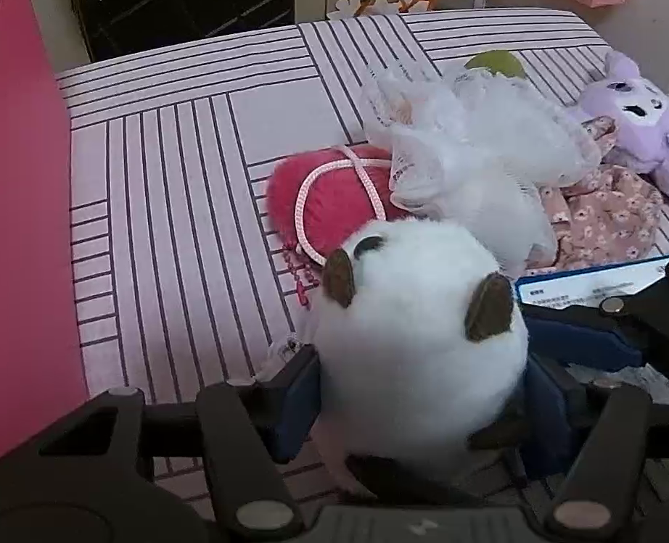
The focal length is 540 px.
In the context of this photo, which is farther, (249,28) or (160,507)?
(249,28)

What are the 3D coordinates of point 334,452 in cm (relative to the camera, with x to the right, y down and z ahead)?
(-0.1, 4.9, 14.1)

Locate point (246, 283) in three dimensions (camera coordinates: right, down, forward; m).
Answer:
(-0.036, 0.005, 0.219)

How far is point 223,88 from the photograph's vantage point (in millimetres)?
286

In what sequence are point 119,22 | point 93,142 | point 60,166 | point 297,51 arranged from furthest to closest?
point 119,22
point 297,51
point 93,142
point 60,166

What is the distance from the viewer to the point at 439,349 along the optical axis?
0.410 feet

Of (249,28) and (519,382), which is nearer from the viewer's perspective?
(519,382)

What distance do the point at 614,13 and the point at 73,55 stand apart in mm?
967

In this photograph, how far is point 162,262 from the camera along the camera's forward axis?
0.224 metres

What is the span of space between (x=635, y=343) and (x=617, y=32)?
0.787 metres

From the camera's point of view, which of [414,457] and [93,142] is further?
[93,142]

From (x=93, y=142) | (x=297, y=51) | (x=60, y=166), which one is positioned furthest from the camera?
(x=297, y=51)

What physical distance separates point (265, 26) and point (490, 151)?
0.735 metres

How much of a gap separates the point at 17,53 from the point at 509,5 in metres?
0.995

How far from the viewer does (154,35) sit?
72.2 cm

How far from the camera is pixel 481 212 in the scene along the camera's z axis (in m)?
0.178

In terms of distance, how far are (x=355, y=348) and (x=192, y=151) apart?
168mm

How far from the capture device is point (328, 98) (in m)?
0.282

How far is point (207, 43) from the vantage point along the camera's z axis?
12.22 inches

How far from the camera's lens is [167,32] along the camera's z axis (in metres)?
0.730

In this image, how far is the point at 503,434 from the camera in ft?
0.420

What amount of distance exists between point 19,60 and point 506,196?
19.9 centimetres

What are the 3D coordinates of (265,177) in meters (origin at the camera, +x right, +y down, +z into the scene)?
(-0.033, -0.044, 0.251)
